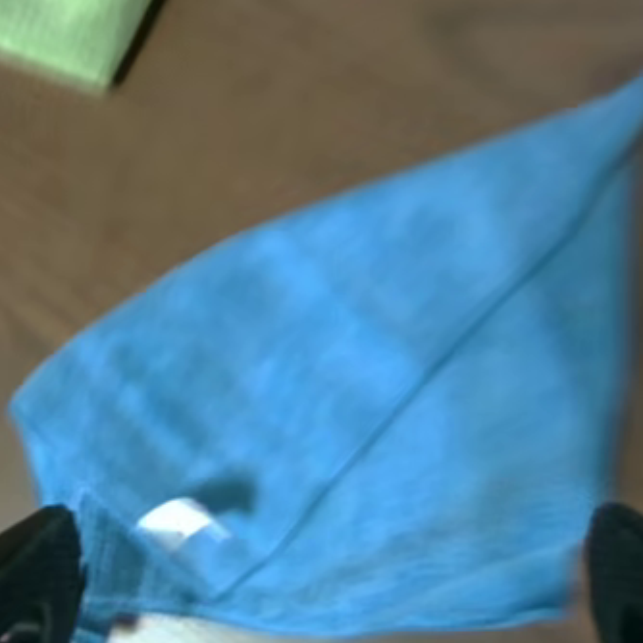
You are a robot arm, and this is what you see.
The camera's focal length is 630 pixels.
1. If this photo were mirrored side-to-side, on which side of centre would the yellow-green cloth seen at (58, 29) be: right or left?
Right
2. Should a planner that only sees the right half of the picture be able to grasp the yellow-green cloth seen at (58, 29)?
No
